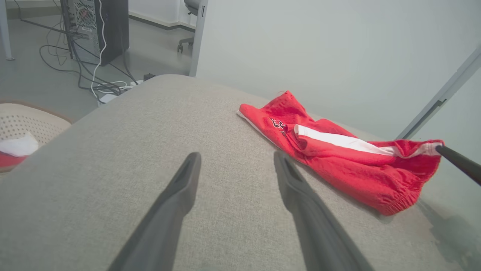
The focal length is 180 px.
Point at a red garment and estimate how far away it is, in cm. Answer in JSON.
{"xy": [380, 171], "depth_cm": 25.3}
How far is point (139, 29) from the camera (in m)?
2.21
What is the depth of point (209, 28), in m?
0.68
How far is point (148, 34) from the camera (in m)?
2.12
